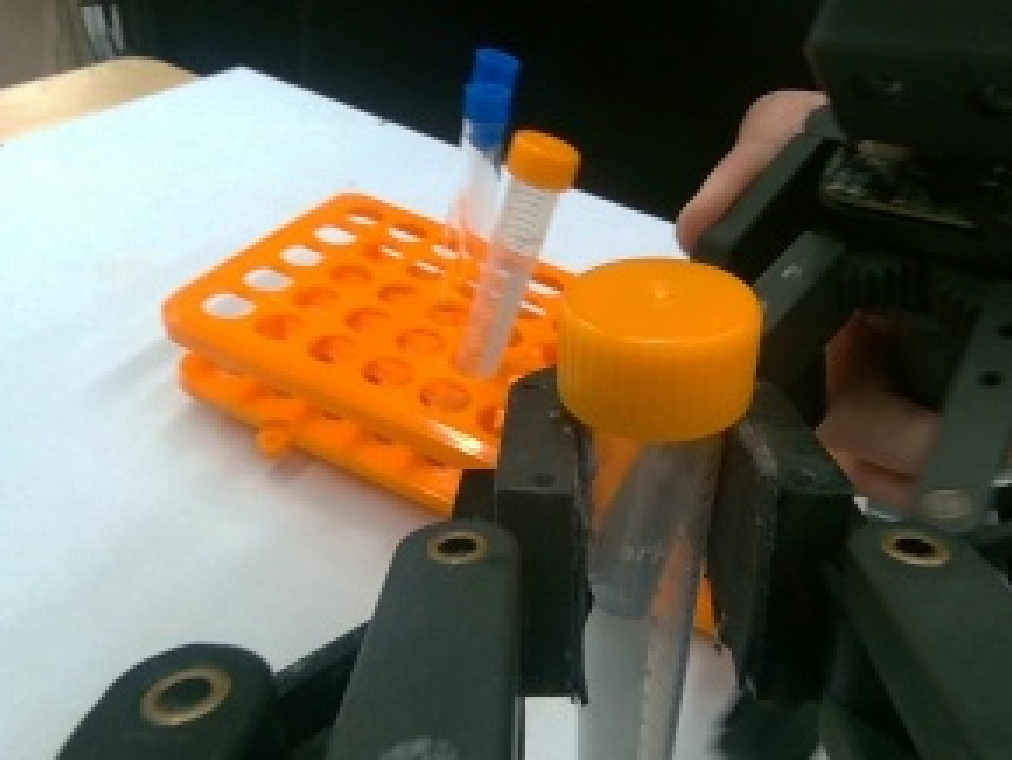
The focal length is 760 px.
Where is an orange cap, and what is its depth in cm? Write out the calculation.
Pixel: (660, 348)
Endpoints: (558, 351), (758, 351)
Apparent size = 758 - 558 = 200 px
Physical size ≈ 2.3 cm
Depth = focal length * physical size / apparent size = 760 * 2.3 / 200 = 8.7 cm
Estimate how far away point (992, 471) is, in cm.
10.9
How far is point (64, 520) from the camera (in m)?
0.254
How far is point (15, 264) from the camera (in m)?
0.347
